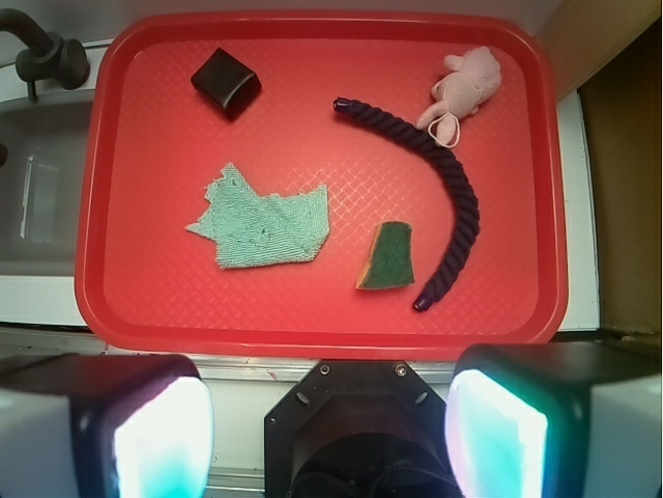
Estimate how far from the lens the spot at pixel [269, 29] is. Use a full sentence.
Seen from the camera, the spot at pixel [269, 29] lies at a depth of 12.5 inches.

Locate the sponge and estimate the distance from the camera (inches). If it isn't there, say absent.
[388, 257], 10.4 inches

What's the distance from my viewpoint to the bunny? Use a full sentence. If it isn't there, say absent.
In this image, the depth of the bunny is roughly 11.0 inches.

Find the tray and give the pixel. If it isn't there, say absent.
[311, 316]

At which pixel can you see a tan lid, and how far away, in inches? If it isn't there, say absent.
absent

